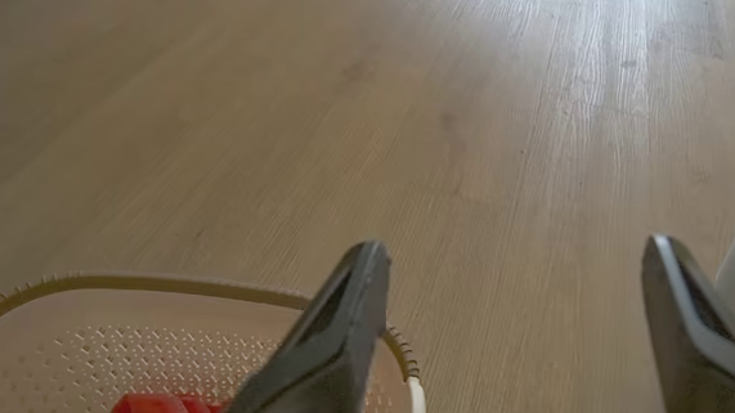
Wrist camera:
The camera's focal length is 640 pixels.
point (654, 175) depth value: 841 millimeters.
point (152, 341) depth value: 485 millimeters.
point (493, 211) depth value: 777 millimeters.
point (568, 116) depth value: 930 millimeters.
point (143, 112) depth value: 877 millimeters.
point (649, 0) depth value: 1262 millimeters.
